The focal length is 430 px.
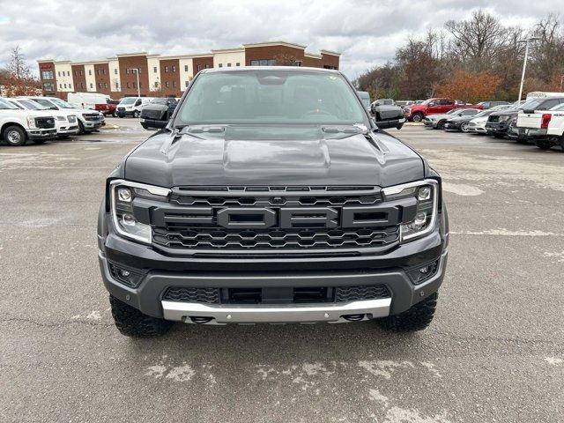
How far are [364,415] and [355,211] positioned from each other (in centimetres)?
110

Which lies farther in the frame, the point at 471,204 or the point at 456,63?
the point at 456,63

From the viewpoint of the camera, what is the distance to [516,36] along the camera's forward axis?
6241 cm

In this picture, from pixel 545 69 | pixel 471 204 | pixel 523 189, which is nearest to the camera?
pixel 471 204

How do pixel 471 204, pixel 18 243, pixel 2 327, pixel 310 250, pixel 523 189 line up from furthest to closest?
pixel 523 189
pixel 471 204
pixel 18 243
pixel 2 327
pixel 310 250

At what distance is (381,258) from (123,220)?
4.64 ft

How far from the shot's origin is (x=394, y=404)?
2383mm

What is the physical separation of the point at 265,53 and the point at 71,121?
2425 inches

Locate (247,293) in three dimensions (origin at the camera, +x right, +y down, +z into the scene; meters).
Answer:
(-0.18, 0.43, 2.27)

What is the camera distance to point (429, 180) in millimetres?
2428

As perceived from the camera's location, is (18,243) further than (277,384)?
Yes

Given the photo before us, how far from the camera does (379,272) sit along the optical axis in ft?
7.47

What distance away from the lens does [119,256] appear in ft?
7.64

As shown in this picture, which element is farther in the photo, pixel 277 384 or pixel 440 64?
pixel 440 64

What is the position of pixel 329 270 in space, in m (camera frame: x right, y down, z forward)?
(0.25, 0.31, 2.28)

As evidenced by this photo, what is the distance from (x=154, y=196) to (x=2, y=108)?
1565 cm

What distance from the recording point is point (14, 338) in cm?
298

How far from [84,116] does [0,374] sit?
62.5ft

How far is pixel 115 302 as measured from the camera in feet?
8.71

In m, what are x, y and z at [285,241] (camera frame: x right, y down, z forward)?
(0.02, 0.16, 2.27)

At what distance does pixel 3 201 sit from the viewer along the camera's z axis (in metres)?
7.05

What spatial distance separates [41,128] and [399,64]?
6484cm

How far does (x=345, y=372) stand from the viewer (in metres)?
2.66
